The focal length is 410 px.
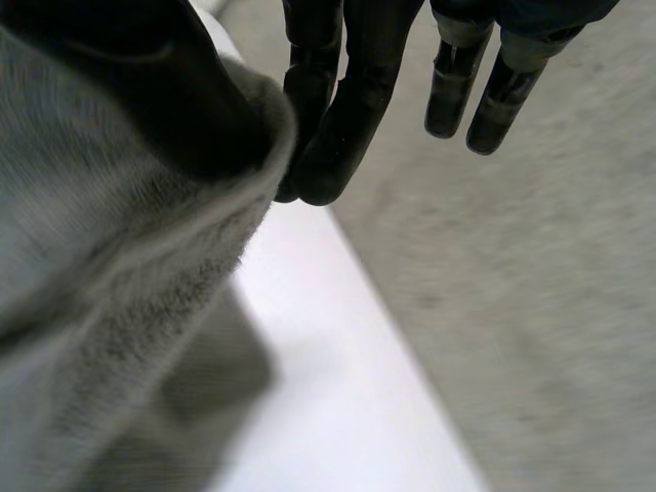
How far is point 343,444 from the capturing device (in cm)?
43.6

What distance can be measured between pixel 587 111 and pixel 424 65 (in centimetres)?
24.4

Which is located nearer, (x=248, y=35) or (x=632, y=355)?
(x=632, y=355)

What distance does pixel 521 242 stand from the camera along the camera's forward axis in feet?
1.800

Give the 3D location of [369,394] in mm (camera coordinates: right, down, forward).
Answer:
(56, 189, 504)

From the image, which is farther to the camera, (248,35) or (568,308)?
(248,35)

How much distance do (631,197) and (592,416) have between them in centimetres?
27.4

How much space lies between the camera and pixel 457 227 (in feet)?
1.963

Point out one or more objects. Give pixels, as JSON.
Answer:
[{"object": "cloth", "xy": [104, 309]}]

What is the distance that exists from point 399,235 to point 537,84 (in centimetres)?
28.5

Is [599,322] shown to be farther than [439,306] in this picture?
No

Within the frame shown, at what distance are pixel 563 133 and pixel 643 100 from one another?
0.087m

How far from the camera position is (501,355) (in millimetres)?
559

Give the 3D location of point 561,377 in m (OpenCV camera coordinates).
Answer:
(0.306, 0.175, 0.518)

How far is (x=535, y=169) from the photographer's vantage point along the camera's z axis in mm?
541

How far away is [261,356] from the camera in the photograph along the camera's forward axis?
42.0 centimetres

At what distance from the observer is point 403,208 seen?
0.648 metres

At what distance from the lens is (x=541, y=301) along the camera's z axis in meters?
0.533
